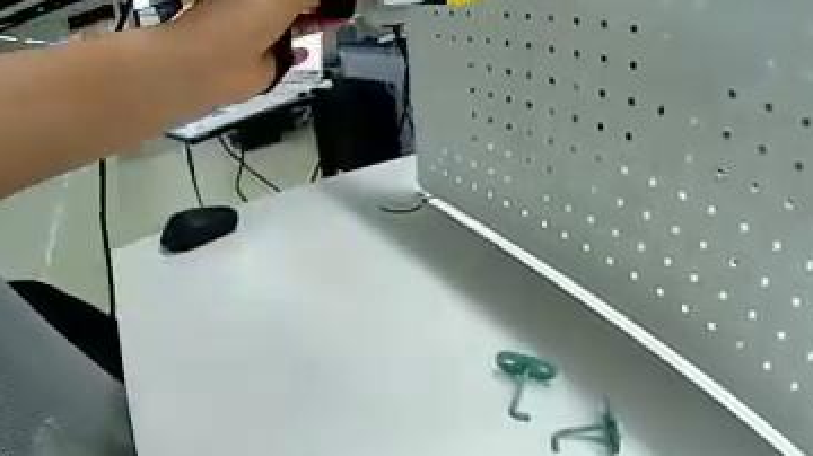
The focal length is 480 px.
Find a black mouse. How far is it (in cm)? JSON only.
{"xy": [193, 229], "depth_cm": 54.4}
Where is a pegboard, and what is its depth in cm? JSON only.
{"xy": [678, 159], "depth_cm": 24.8}
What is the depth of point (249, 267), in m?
0.494
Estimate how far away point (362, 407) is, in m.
0.318
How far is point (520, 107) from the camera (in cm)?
37.1
